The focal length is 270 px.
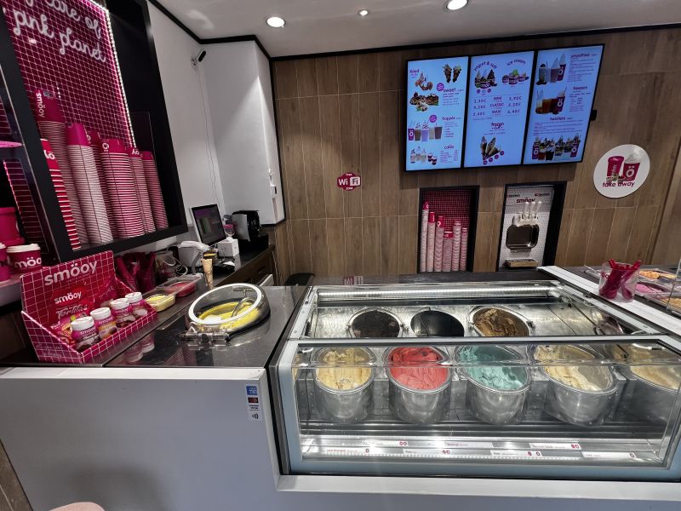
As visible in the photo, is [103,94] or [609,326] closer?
[609,326]

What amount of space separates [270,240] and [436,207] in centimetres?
207

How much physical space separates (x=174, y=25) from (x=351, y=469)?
3.24 meters

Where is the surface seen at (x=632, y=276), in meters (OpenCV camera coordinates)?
(1.15, 0.08, 1.05)

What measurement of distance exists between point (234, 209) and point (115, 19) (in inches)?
64.5

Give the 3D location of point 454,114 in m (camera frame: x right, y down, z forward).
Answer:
(1.21, -1.48, 2.81)

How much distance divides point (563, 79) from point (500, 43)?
0.73 meters

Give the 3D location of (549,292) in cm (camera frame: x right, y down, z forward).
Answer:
(99, 18, 127)

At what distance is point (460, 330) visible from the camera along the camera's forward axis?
1137 mm

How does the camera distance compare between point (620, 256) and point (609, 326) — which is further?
point (620, 256)

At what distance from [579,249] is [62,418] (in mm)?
4499

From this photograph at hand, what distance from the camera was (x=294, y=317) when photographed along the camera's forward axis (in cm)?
108

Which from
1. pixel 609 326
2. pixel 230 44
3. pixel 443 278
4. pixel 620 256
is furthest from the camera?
pixel 620 256

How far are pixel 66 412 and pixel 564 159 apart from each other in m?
4.12

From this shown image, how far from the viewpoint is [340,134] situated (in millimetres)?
3133

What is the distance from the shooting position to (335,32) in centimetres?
255

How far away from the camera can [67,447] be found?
0.84 metres

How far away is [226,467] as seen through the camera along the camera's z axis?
2.69 ft

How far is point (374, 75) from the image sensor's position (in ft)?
9.69

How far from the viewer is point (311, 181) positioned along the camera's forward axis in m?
3.27

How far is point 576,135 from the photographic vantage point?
110 inches

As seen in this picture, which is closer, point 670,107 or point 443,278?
point 443,278

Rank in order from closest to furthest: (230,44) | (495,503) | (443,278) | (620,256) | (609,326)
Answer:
(495,503)
(609,326)
(443,278)
(230,44)
(620,256)
